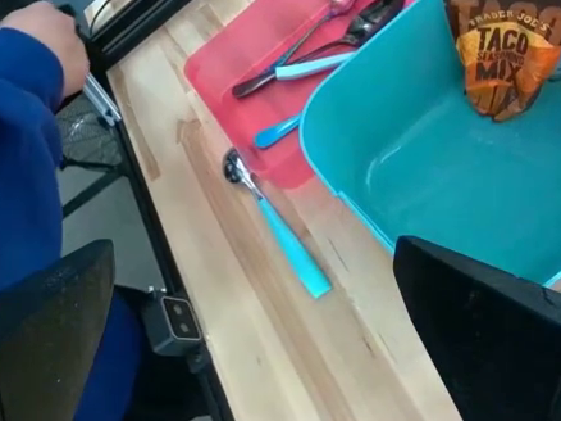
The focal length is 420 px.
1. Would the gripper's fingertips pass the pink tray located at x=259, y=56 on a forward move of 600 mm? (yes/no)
yes
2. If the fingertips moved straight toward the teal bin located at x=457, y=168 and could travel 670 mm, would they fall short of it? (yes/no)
no
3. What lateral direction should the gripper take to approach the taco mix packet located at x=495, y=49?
right
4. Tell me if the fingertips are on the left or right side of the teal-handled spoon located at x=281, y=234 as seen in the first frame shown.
left
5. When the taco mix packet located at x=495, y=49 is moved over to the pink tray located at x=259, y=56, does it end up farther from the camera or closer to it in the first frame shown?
farther
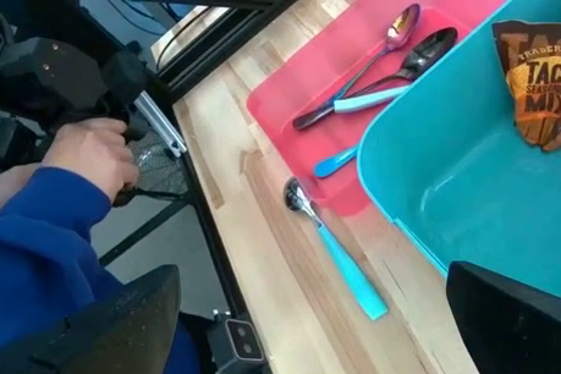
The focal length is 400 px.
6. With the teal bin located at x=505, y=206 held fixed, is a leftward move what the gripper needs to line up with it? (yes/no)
no
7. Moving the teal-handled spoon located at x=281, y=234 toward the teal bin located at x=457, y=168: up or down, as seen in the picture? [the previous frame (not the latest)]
up
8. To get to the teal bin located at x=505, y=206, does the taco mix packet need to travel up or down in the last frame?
down
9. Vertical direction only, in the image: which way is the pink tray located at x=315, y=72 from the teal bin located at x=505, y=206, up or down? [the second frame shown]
up
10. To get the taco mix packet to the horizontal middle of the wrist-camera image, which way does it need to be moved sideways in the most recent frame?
left
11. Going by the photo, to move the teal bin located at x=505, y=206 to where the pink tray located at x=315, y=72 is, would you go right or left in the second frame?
left
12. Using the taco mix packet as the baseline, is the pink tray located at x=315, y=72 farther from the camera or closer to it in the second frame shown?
farther
